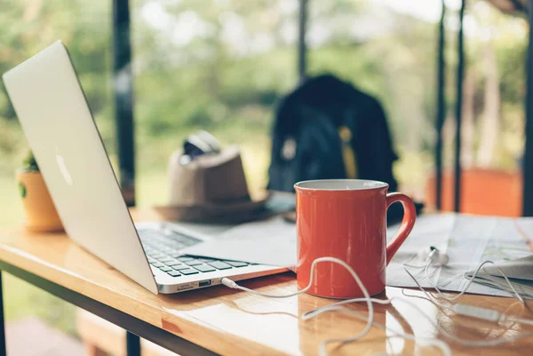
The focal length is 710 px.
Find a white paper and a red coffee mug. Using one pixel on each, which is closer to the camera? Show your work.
White paper: pixel (253, 244), depth ≈ 83.3 cm
Red coffee mug: pixel (346, 234), depth ≈ 67.6 cm
Comparison: 67.6 < 83.3
Answer: red coffee mug
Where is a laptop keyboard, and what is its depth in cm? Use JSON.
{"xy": [175, 259], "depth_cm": 77.2}
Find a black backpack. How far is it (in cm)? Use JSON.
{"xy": [332, 137], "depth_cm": 151.2}
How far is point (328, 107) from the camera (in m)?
1.634
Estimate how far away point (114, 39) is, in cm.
148.8
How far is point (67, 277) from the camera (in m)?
0.768
